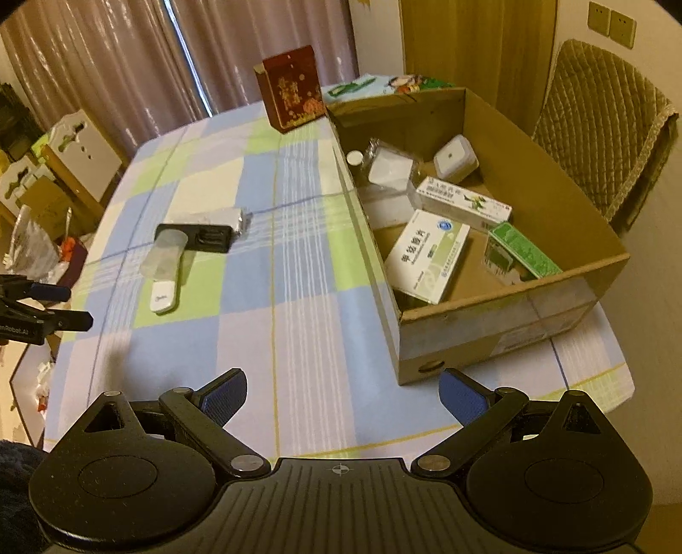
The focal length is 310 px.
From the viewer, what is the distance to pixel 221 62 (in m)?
1.209

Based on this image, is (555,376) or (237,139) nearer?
(555,376)

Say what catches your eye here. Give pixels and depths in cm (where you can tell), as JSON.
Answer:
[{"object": "quilted chair", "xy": [597, 141]}, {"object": "small white case", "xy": [454, 159], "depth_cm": 39.9}, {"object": "clear plastic holder", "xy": [164, 254]}, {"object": "dark red carton", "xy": [292, 92], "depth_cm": 52.0}, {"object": "colourful snack bag", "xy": [384, 83], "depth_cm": 54.6}, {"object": "open cardboard box", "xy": [397, 298]}]

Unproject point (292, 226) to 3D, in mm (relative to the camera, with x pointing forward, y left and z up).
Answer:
(432, 66, 95)

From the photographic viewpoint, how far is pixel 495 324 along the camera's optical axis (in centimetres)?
21.8

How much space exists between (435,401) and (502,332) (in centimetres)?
9.2

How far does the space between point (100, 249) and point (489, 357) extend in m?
0.673

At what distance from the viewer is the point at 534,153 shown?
27.7 cm

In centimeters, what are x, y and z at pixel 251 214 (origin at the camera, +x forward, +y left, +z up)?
(46.2, 13.6, 12.3)

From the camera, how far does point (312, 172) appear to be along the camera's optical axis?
494 millimetres

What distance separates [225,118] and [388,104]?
1.671ft

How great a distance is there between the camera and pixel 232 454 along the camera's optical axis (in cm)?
5.8

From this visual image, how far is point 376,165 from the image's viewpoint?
418 millimetres

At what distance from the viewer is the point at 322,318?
346mm

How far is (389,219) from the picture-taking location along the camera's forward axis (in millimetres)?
403

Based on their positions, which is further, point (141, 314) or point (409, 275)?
point (141, 314)

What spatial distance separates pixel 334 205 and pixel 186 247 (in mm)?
229

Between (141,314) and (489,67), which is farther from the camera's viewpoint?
(489,67)
